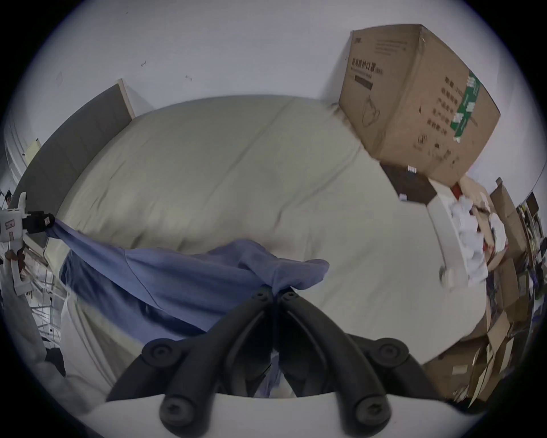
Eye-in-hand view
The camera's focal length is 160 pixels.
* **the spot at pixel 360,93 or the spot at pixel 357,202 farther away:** spot at pixel 360,93
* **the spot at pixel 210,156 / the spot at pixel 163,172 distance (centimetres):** 14.7
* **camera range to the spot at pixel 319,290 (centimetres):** 24.2
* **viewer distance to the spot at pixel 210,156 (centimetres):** 41.7
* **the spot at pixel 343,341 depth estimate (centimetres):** 4.8
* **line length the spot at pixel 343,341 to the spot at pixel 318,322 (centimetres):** 1.7
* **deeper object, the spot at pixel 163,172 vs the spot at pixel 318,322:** spot at pixel 163,172
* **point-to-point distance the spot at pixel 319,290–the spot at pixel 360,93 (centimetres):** 76.1
